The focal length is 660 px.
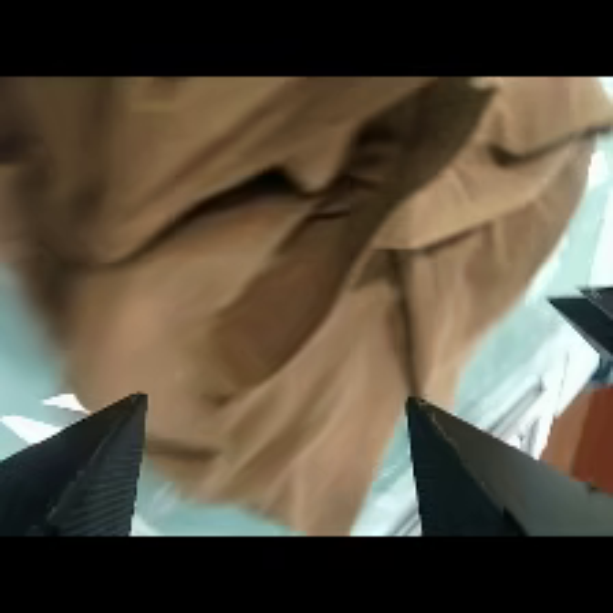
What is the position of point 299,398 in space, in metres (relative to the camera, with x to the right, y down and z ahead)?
(0.007, 0.043, 0.349)

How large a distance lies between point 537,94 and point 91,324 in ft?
1.065

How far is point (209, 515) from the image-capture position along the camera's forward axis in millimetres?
315

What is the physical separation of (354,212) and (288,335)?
69 millimetres

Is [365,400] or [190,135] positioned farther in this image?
[365,400]

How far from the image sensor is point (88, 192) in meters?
0.212

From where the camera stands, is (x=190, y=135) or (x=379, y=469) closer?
(x=190, y=135)

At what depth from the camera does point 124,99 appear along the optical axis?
202 mm

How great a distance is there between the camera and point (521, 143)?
0.421m

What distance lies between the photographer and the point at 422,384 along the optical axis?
0.449 meters

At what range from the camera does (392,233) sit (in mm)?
332

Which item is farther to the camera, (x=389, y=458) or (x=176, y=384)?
(x=389, y=458)

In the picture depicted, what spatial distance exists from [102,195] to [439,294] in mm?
268

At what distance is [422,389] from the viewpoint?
451 millimetres

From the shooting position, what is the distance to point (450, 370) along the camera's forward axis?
1.596ft

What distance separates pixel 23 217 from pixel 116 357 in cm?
6.5

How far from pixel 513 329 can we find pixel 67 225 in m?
0.473

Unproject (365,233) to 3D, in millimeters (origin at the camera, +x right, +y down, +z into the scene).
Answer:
(39, -41, 326)

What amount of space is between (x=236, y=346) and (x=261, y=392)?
0.119 feet

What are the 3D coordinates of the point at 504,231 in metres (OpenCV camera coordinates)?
(0.156, -0.062, 0.469)

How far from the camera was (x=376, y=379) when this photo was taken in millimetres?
412
